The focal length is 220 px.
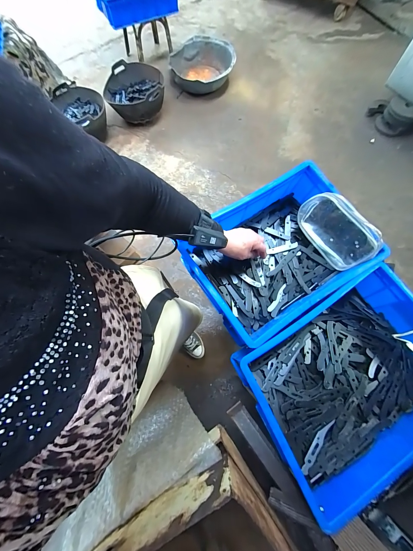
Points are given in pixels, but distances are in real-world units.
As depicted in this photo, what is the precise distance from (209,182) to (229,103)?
2.283ft

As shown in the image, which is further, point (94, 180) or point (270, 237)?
point (270, 237)

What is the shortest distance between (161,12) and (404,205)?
6.764ft

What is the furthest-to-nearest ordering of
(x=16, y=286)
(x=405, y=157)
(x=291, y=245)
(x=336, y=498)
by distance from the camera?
1. (x=405, y=157)
2. (x=291, y=245)
3. (x=336, y=498)
4. (x=16, y=286)

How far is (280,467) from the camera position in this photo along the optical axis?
1.413ft

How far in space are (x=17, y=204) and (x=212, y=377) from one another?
1173 millimetres

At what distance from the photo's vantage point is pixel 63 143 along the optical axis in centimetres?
14.4

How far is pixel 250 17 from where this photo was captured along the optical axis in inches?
74.49

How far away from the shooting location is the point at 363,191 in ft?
4.946

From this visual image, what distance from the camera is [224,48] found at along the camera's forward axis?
5.416ft

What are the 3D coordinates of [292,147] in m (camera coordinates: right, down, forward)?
(0.609, -0.904, 1.538)

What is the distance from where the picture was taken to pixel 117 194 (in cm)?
20.6

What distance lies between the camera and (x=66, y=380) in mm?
151

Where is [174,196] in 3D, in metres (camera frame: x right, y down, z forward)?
(-0.049, -0.122, 0.338)

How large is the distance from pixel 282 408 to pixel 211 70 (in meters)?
2.320

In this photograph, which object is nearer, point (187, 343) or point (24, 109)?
point (24, 109)

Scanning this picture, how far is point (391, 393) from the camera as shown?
472 millimetres

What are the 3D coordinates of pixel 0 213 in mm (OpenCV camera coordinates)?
(-97, -29, 103)

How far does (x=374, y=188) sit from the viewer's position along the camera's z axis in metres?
1.484

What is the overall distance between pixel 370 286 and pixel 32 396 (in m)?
0.664

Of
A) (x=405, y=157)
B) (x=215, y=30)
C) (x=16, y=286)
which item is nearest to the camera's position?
(x=16, y=286)

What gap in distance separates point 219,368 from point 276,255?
0.775 metres
